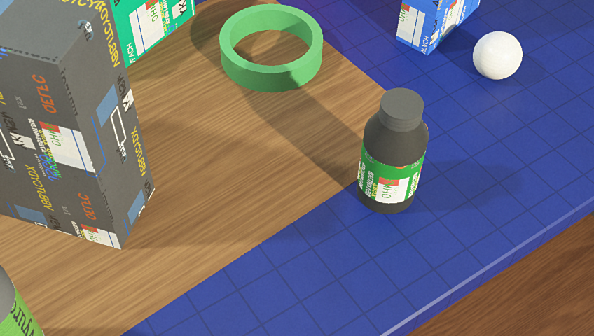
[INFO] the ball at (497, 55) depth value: 61 centimetres
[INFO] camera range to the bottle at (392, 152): 49 centimetres
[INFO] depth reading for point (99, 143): 44 centimetres
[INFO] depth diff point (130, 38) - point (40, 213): 11 centimetres
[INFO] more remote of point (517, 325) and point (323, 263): Point (517, 325)
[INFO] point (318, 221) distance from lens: 54 centimetres
